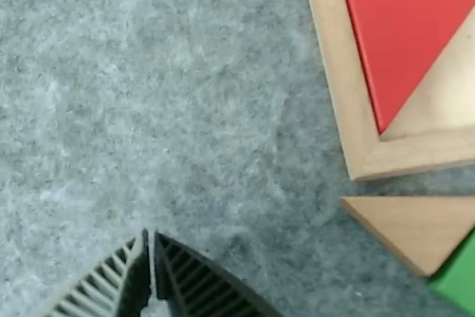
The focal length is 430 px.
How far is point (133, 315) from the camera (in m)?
0.11
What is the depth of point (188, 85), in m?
0.15
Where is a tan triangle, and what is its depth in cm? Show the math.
Pixel: (423, 230)
Edge pixels: (419, 196), (419, 274)
Span in pixels = 274 - 196 = 78 px
Physical span ≈ 2.4 cm
Depth = focal length · physical span / span in pixels = 430 · 2.4 / 78 = 13.2 cm
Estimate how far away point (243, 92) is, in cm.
14.9
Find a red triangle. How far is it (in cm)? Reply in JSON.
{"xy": [410, 5], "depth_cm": 13.7}
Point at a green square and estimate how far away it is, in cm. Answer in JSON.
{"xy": [466, 282], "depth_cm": 12.3}
